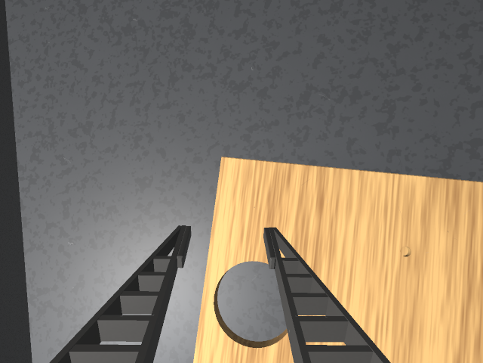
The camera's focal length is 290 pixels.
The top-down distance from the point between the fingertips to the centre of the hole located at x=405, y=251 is 0.090 m.
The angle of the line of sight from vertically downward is 12 degrees.
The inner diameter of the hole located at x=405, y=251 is 0.006 m.
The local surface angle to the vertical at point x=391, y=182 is 90 degrees.
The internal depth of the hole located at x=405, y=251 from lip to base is 0.004 m.
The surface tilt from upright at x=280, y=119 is 90 degrees.
